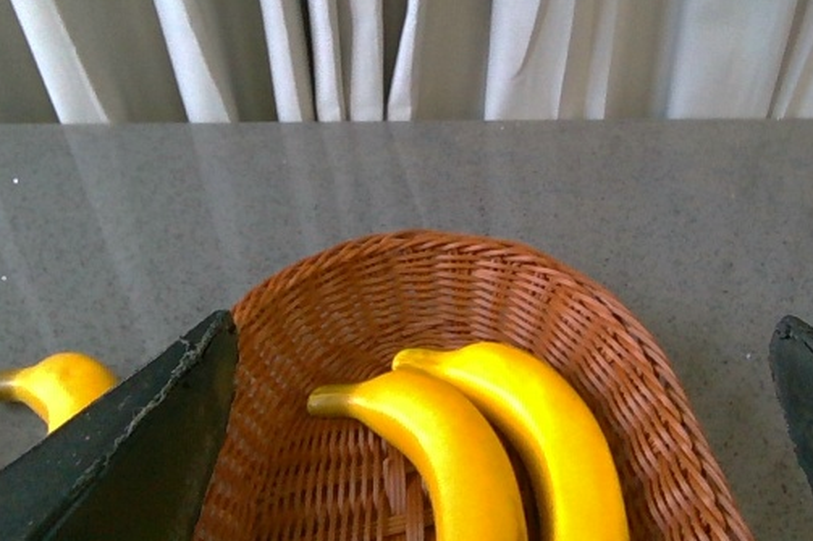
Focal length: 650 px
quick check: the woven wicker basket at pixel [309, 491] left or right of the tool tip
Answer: left
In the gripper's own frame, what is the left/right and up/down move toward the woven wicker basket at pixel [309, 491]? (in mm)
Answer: left by 78 mm and down by 218 mm
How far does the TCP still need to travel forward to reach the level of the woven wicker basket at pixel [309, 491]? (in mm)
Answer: 122 mm
